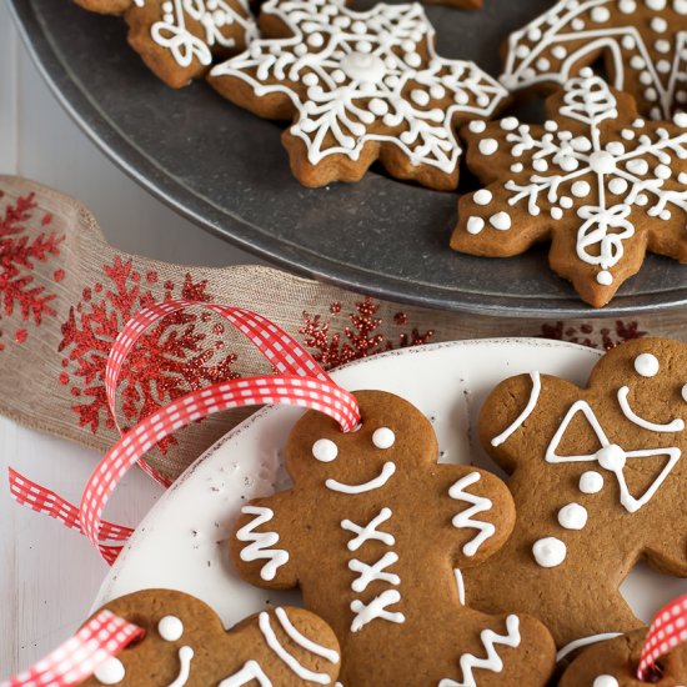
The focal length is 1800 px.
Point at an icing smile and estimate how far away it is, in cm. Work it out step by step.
Location: (365, 485)
Edges: (327, 487), (395, 471)
Span in the image = √((395 − 327)² + (487 − 471)²) = 70 px
True span ≈ 1.9 cm
Depth = focal length × true span ÷ span in the image = 1800 × 1.9 ÷ 70 = 48.9 cm
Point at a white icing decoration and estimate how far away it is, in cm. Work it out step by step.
Location: (471, 512)
Edges: (465, 476), (476, 552)
Span in the image = √((476 − 465)² + (552 − 476)²) = 77 px
True span ≈ 2.1 cm
Depth = focal length × true span ÷ span in the image = 1800 × 2.1 ÷ 77 = 49.1 cm
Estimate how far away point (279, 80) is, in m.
0.565
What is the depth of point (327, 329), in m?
0.569
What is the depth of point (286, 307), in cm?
56.9
